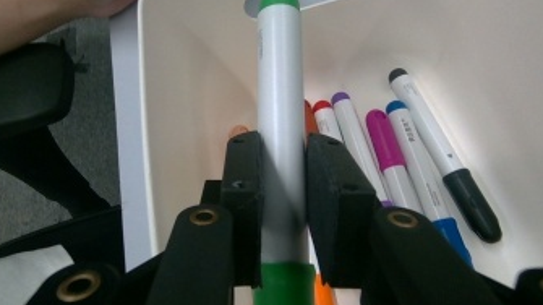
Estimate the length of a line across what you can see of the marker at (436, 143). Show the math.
Physical size ≈ 13.1 cm
Edge pixels: (393, 70), (494, 240)
Size in pixels = √((494 − 393)² + (240 − 70)²) = 198 px
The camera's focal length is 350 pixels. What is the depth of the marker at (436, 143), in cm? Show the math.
Distance from the camera = focal length × physical size / size in pixels = 350 × 13.1 / 198 = 23.2 cm
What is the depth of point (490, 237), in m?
0.21
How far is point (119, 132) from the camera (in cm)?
30.7
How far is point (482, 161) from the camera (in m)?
0.23
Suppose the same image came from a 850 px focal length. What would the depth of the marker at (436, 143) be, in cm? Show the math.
Distance from the camera = focal length × physical size / size in pixels = 850 × 13.1 / 198 = 56.2 cm
